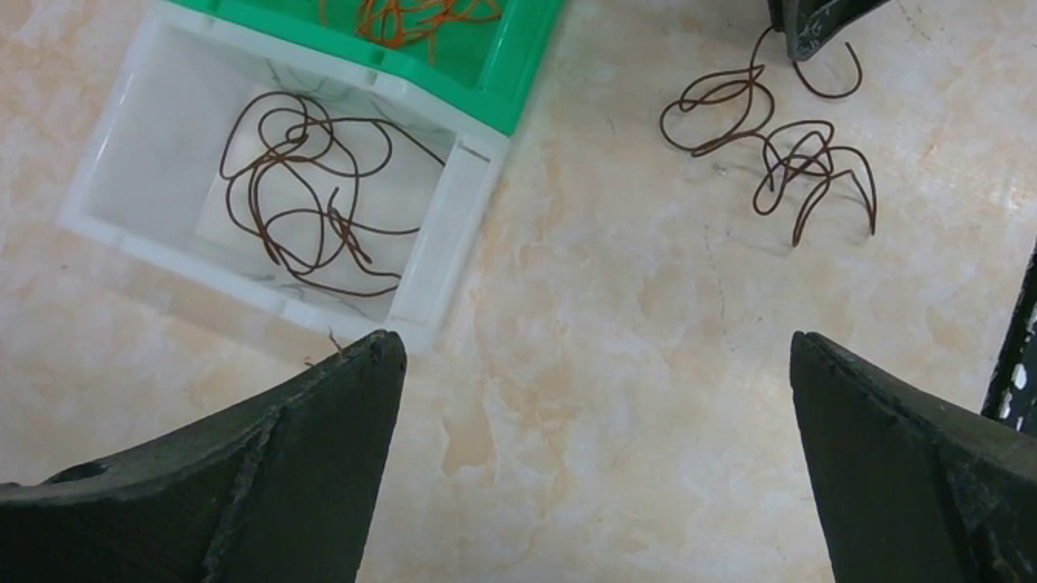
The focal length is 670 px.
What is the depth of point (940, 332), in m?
0.34
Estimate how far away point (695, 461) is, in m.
0.35
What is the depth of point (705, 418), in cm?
34.8
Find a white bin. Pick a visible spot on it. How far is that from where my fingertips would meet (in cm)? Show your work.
Where the fingertips would meet: at (594, 352), depth ≈ 14.9 cm
White bin: at (144, 199), depth ≈ 34.5 cm
Ahead = object depth - fingertip depth = 34.5 - 14.9 = 19.6 cm
Right of the fingertips ≈ -23.5 cm
Down from the fingertips ≈ -5.4 cm
Total distance = sqrt(ahead^2 + right^2 + down^2) = sqrt(19.6^2 + (-23.5)^2 + (-5.4)^2) = 31.1 cm
